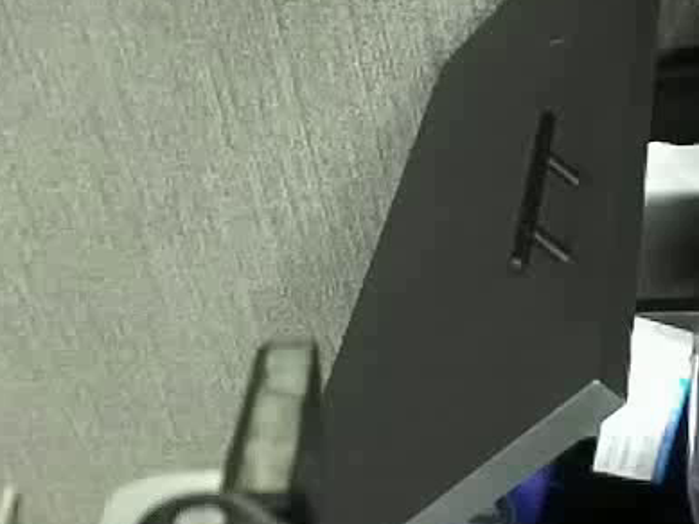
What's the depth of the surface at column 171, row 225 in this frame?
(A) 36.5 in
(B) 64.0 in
(B) 64.0 in
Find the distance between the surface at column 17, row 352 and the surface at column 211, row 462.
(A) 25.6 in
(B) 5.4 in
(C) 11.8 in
(C) 11.8 in
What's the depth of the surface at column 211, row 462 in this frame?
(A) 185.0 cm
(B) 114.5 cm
(A) 185.0 cm
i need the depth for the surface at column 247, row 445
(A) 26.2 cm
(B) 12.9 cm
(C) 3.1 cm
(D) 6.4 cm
(B) 12.9 cm
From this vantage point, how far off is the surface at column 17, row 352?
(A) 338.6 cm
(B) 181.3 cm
(B) 181.3 cm
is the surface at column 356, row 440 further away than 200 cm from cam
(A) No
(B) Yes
(A) No
